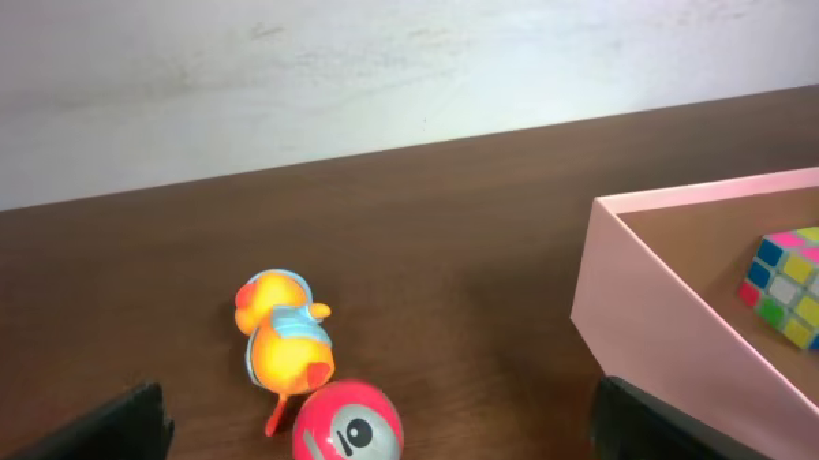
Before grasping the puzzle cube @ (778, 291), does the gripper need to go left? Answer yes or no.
No

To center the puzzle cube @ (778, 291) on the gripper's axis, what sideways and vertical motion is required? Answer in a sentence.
The in-plane displacement from the gripper axis to the puzzle cube @ (778, 291) amounts to 10.2 in right and 3.2 in down.

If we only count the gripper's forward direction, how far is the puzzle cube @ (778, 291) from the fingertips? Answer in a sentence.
In the pointing direction, the distance still to close between the jaws and the puzzle cube @ (778, 291) is 6.9 in.

